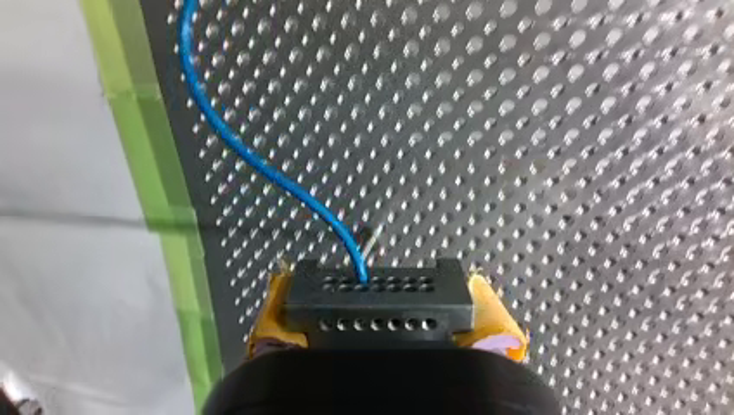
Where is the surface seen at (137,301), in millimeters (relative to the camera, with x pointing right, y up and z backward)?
(-226, -78, -510)

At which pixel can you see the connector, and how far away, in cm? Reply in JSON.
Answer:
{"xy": [381, 300], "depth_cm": 11.1}

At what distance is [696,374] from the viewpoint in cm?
38.2

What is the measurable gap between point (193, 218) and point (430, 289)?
0.365m

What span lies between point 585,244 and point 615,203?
3.5cm

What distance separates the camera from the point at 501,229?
1.221 feet

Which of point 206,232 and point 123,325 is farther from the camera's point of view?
point 123,325

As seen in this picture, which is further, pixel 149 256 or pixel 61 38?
pixel 149 256

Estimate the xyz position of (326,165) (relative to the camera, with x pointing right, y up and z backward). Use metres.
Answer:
(-0.032, 0.042, -0.386)

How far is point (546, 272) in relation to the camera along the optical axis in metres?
0.378

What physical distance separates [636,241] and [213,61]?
318 millimetres

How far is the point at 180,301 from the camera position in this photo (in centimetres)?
48.8

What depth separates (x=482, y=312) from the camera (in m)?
0.117

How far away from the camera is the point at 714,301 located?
1.164 feet

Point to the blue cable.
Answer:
(255, 161)

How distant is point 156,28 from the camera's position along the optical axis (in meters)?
0.376

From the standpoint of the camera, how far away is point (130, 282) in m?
0.501

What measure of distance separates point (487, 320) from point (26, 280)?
22.72 inches

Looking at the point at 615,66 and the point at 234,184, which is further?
the point at 234,184

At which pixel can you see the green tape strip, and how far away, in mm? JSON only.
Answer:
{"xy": [163, 173], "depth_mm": 430}
